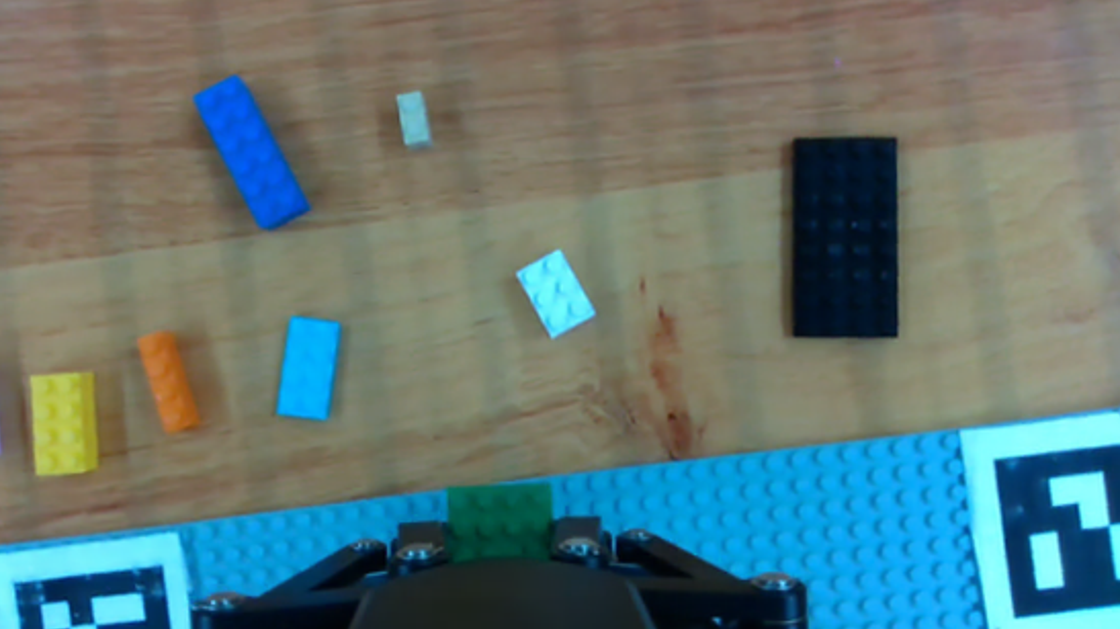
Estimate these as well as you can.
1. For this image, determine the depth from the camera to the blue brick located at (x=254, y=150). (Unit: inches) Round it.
Around 11 in.
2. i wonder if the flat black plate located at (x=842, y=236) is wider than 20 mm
yep
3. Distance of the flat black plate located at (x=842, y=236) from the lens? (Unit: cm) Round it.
Estimated at 29 cm.
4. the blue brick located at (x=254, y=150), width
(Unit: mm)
16 mm wide.
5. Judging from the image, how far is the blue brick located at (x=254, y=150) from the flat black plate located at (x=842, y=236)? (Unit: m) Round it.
About 0.18 m, straight-line.
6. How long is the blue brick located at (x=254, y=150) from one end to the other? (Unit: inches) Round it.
About 2 in.
